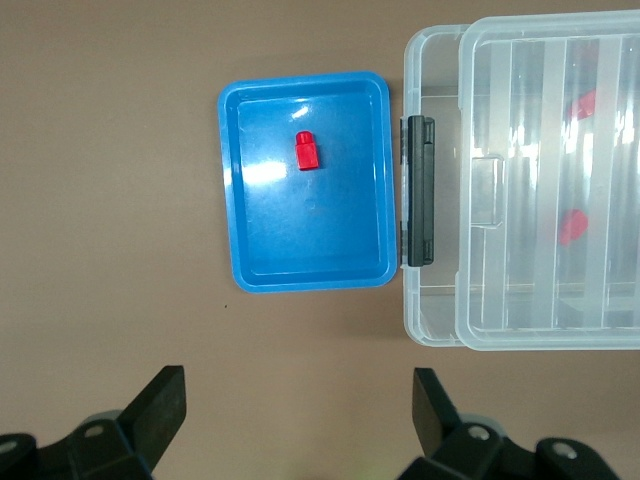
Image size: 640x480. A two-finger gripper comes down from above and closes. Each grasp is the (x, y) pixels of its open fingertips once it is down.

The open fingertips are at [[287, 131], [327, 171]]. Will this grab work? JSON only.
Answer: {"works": true}

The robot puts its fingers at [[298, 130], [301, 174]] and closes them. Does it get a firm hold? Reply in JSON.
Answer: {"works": true}

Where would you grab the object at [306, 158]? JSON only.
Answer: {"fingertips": [[291, 154], [322, 148]]}

